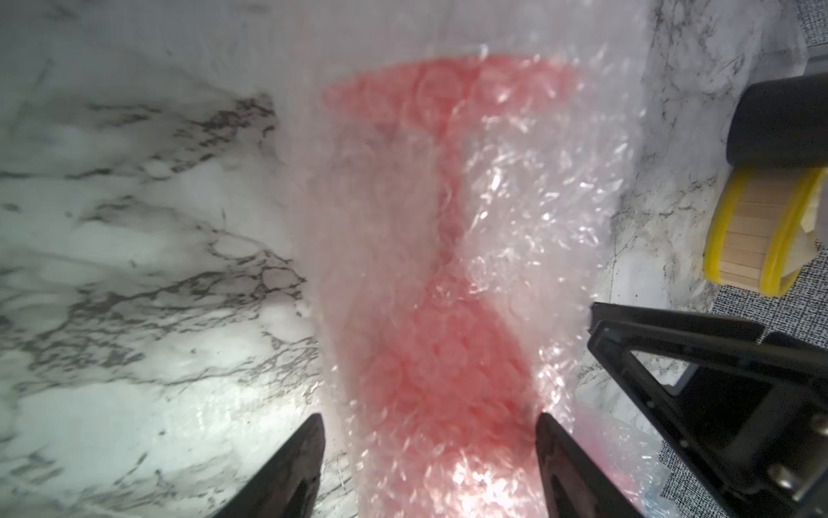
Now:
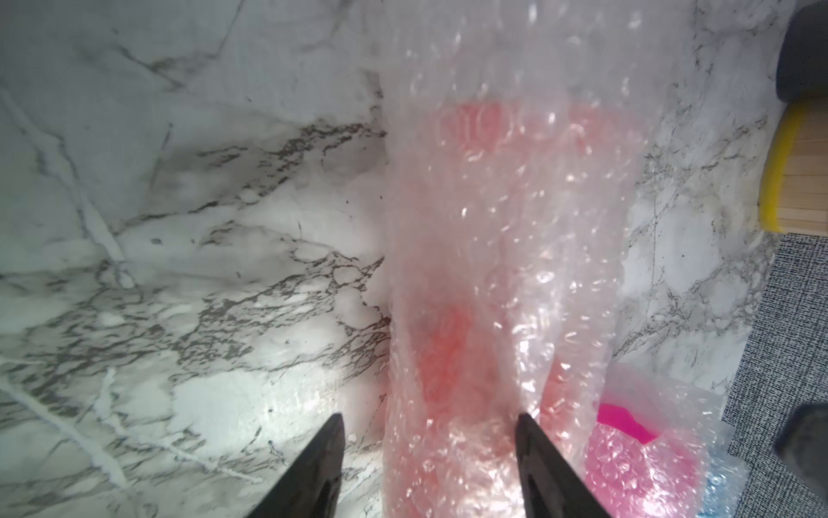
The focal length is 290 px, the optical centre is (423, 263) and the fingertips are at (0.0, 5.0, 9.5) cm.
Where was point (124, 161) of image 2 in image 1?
out of view
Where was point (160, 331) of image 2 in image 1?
[6, 325]
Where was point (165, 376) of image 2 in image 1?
[9, 384]
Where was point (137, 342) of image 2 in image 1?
out of view
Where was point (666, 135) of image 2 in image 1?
[631, 177]
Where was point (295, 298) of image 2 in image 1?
[209, 299]
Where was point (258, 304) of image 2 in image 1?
[158, 303]
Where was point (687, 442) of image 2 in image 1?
[629, 490]
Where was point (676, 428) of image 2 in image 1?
[617, 472]
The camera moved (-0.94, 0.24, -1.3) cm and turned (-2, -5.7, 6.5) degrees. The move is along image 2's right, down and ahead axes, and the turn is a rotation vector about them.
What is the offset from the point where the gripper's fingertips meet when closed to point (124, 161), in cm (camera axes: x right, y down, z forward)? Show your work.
Same point in image 1: out of view, so can't triangulate
Depth ≈ 9.1 cm
Right of the camera ≈ -9.4 cm
Down from the camera ≈ -3.0 cm
From the fingertips = (right, down, depth) - fingertips = (-9.4, -3.0, 9.1) - (0.0, 5.0, 9.5) = (-9.4, -8.0, -0.4) cm
Between the fingers? no
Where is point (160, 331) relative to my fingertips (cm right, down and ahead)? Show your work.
Same point in image 1: (6, 325)
Lens distortion: small
With the camera's turn undone = (6, 325) rotated by (2, 5.7, -6.5) degrees = (94, 347)
Shift in x = 94 - 160 = -66 px
Pixels from centre = 94 - 423 = -329 px
Depth = (focal length · move right - pixels from centre · move ahead) / shift = (290 · (-0.94) - (-329) · (-1.3)) / (-66) = (-272.6 - 427.7) / (-66) = -700.3 / (-66) = 10.6 cm
Right of the camera ≈ -9.7 cm
Down from the camera ≈ 2.3 cm
From the fingertips = (right, down, depth) - fingertips = (-9.7, 2.3, 10.6) - (0.0, 5.0, 9.5) = (-9.7, -2.7, 1.1) cm
Between the fingers? no
